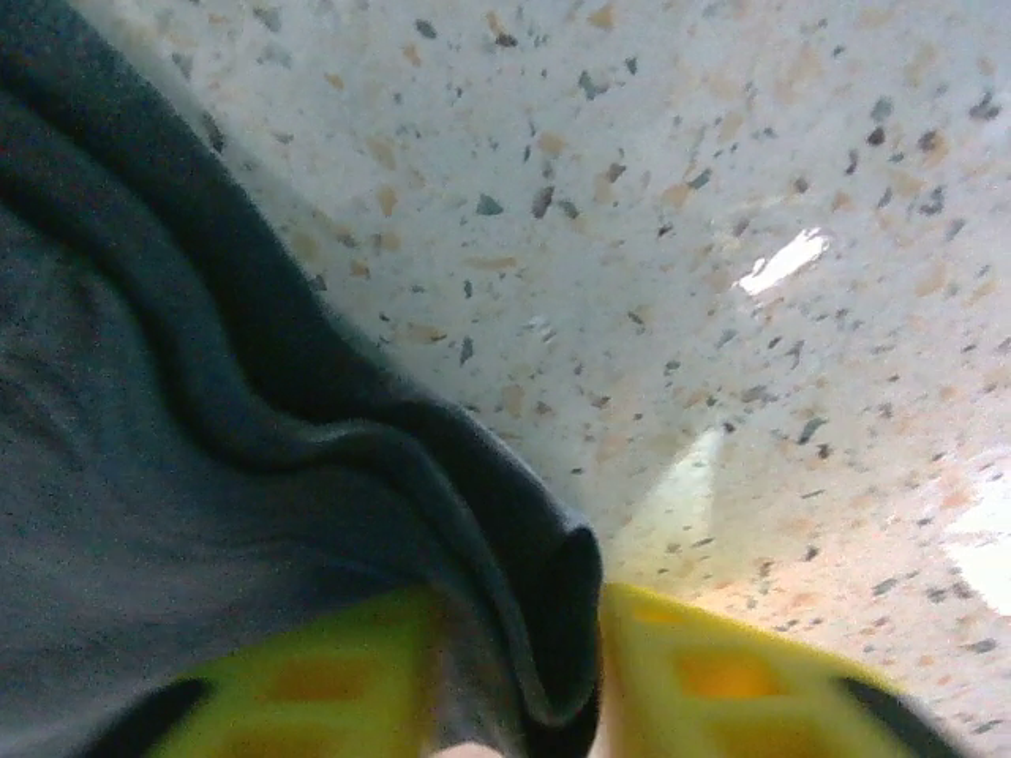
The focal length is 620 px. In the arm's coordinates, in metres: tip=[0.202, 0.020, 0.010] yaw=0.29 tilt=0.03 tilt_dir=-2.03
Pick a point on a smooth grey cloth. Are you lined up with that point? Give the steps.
Smooth grey cloth: pixel (223, 469)
Spot straight below the gripper: (517, 614)
Error right in the picture ≈ -0.036 m
Error up in the picture ≈ 0.029 m
Picture right, in the arm's axes = (cos(yaw), sin(yaw)) = (cos(0.29), sin(0.29)) = (0.958, 0.286)
Picture up, in the arm's axes = (-sin(yaw), cos(yaw)) = (-0.286, 0.958)
Move = error right × picture right + error up × picture up = -0.036 × (0.958, 0.286) + 0.029 × (-0.286, 0.958) = (-0.043, 0.017) m
New position = tip + move = (0.202, 0.020) + (-0.043, 0.017) = (0.159, 0.037) m
Distance to move = √((-0.043)² + 0.017²) = 0.046 m
Lined up (within 0.02 m)? 0.046 ≥ 0.02, so no
